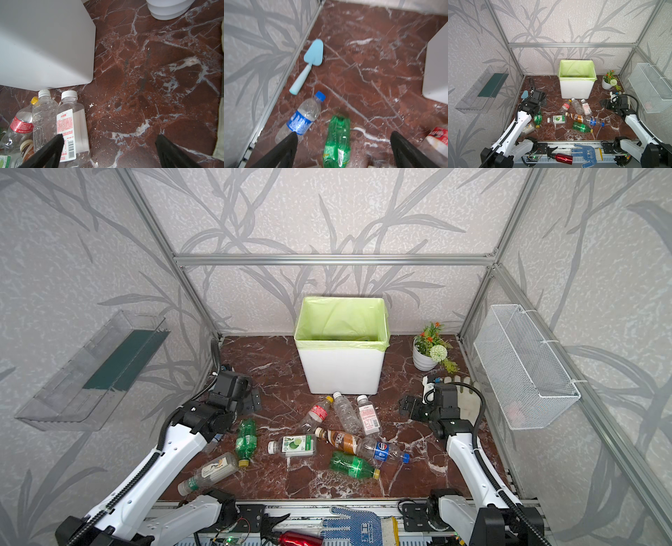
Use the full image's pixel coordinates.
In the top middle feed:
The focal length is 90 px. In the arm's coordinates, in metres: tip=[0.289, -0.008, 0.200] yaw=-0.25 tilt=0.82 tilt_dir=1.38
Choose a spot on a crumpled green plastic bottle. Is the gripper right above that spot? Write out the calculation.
Crumpled green plastic bottle: at (338, 139)
Going straight down, the gripper lands at: (347, 128)
Offset right in the picture ≈ -0.022 m
Offset up in the picture ≈ -0.024 m
Picture right, in the arm's axes = (cos(yaw), sin(yaw)) = (cos(-0.25), sin(-0.25)) = (0.969, -0.247)
Picture up, in the arm's axes = (-sin(yaw), cos(yaw)) = (0.247, 0.969)
Move = offset right * picture right + offset up * picture up = -0.022 * (0.969, -0.247) + (-0.024) * (0.247, 0.969) = (-0.027, -0.018) m
Target = tip + move = (0.289, -0.008) + (-0.027, -0.018) = (0.262, -0.026) m
Distance to move = sqrt((-0.027)^2 + (-0.018)^2) = 0.032 m
Lined up (within 0.02 m)? 0.032 >= 0.02, so no
